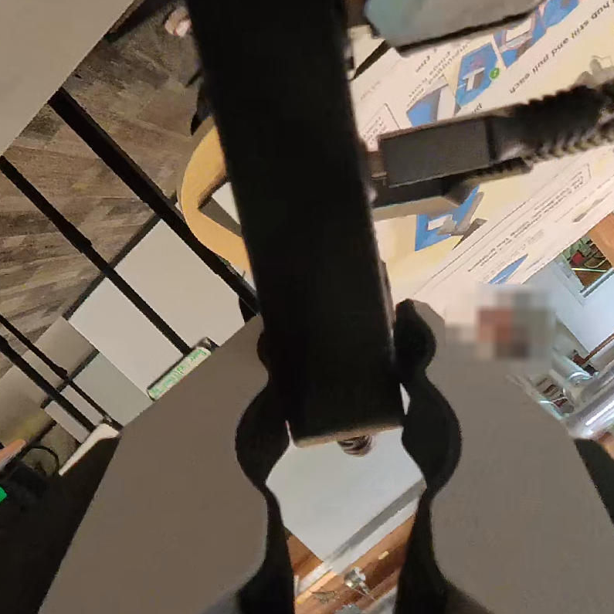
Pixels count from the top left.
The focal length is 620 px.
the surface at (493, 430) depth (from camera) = 3.6 in.
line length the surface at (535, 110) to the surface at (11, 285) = 148.1 in.
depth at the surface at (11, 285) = 138.1 in.
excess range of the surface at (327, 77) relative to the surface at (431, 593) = 1.1 in.
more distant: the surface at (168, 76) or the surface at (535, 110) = The surface at (168, 76).
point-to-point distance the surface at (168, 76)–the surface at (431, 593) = 121.5 in.
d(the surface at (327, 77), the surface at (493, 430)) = 2.3 in.
